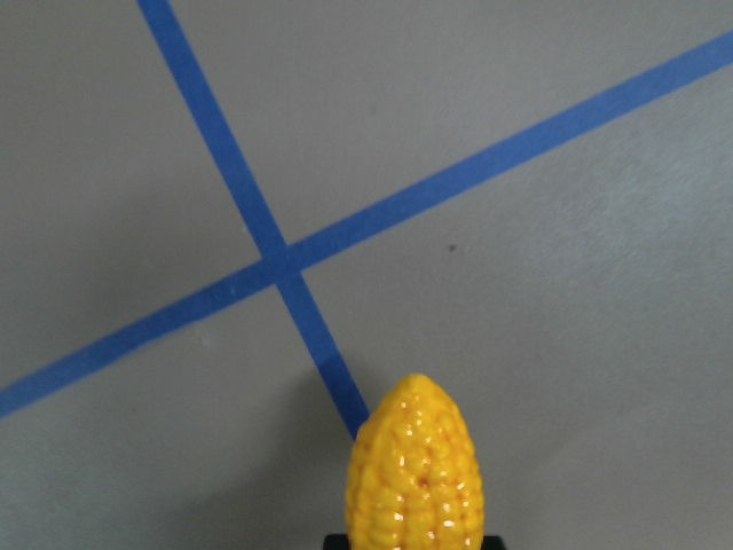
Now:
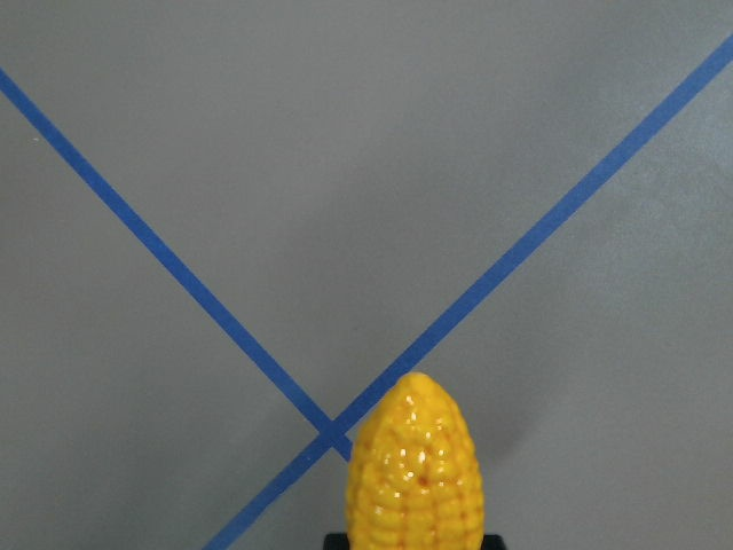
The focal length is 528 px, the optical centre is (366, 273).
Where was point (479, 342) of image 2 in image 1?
[555, 197]
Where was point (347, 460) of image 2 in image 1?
[292, 311]
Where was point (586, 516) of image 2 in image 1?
[612, 493]
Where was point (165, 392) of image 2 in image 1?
[28, 116]
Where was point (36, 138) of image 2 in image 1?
out of view
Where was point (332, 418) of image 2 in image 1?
[289, 242]
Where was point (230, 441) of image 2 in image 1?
[114, 228]
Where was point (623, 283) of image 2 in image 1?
out of view
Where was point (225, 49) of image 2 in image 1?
out of view
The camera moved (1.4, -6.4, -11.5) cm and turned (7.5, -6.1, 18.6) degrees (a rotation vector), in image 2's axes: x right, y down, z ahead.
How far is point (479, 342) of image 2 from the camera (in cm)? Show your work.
Same point in image 1: (555, 197)
Lens distortion: small
Corrected for the turn = (555, 197) rotated by (-7.5, 6.1, -18.6) degrees = (592, 197)
Shift in y = 197 - 342 = -145 px
Pixels from centre = 197 - 273 = -76 px
Depth = (focal length × move down - pixels from centre × move ahead) / shift = (528 × (-6.4) - (-76) × (-11.5)) / (-145) = (-3379.2 - 874) / (-145) = -4253.2 / (-145) = 29.3 cm
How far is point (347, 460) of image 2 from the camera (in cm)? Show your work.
Same point in image 1: (292, 311)
Lens distortion: small
Corrected for the turn = (292, 311) rotated by (-7.5, 6.1, -18.6) degrees = (374, 393)
Shift in y = 393 - 460 = -67 px
Pixels from centre = 393 - 273 = 120 px
Depth = (focal length × move down - pixels from centre × move ahead) / shift = (528 × (-6.4) - 120 × (-11.5)) / (-67) = (-3379.2 - (-1380)) / (-67) = -1999.2 / (-67) = 29.8 cm
